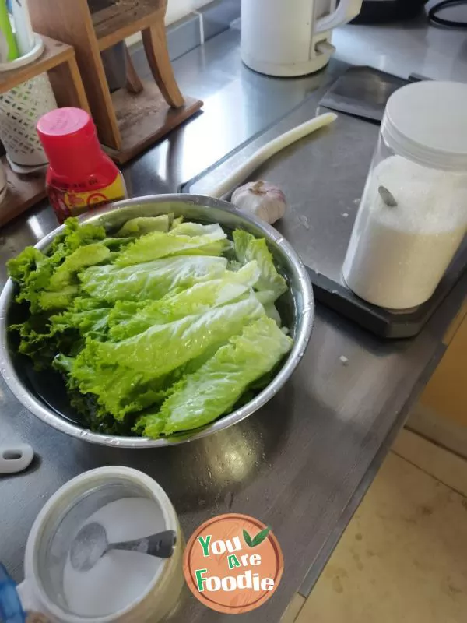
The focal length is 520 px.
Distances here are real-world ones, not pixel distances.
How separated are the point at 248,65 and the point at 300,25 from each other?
18 centimetres

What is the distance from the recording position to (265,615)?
1.61ft

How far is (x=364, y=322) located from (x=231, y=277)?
0.20m

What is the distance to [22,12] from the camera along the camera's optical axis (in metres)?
0.70

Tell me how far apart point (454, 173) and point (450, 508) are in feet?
3.63

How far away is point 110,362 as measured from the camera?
52 cm

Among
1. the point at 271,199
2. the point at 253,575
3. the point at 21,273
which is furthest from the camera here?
the point at 271,199

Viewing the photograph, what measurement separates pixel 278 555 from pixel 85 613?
190mm

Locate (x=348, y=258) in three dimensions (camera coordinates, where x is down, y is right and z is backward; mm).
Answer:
(-71, 156, -703)

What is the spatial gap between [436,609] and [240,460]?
3.09 ft

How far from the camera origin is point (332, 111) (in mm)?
1010

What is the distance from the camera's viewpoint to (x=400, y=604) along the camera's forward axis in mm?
1220

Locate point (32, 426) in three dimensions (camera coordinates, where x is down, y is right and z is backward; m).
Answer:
(0.14, -0.24, -0.62)

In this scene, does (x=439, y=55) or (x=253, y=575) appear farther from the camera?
(x=439, y=55)

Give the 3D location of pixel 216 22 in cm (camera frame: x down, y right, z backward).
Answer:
(-69, -4, -124)

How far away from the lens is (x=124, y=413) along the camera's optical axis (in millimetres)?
511

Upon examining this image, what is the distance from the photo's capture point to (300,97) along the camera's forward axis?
1.08 m

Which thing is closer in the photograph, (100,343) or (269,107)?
(100,343)

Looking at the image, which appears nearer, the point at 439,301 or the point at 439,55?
the point at 439,301

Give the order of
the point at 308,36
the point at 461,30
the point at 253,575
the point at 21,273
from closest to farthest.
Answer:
the point at 253,575 → the point at 21,273 → the point at 308,36 → the point at 461,30

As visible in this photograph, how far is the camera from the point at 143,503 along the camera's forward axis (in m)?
0.50

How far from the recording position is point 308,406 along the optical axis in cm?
63

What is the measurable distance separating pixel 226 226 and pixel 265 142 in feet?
0.97
